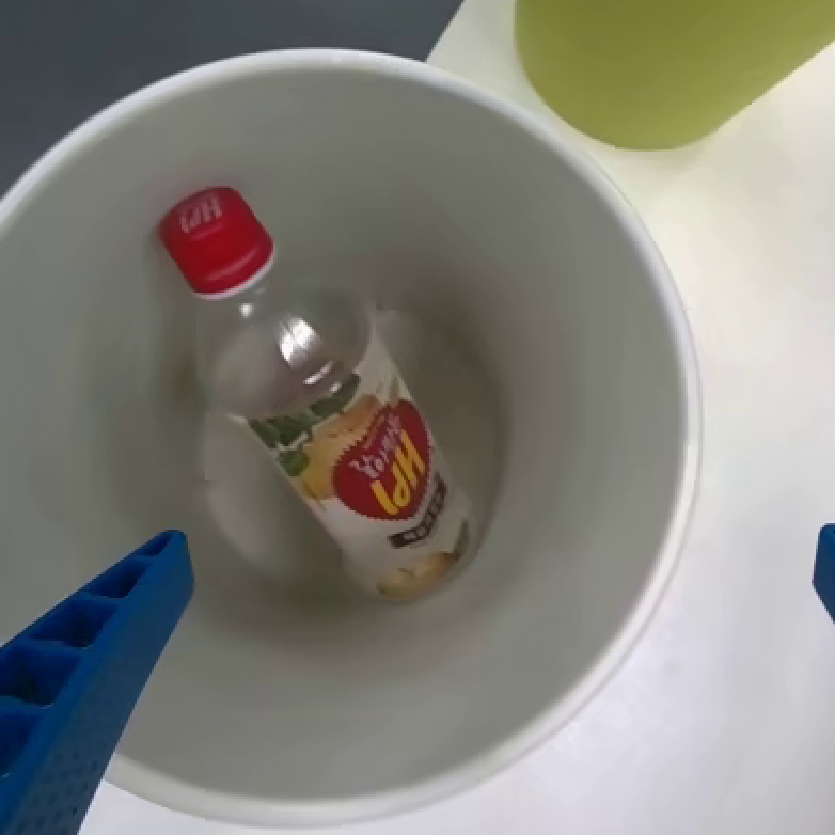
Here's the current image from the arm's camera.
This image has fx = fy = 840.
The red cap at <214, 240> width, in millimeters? 30 mm
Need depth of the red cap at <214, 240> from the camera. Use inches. 10.9 in
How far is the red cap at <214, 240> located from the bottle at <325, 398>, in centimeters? 6.5 cm
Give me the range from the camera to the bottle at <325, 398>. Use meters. 0.293 m
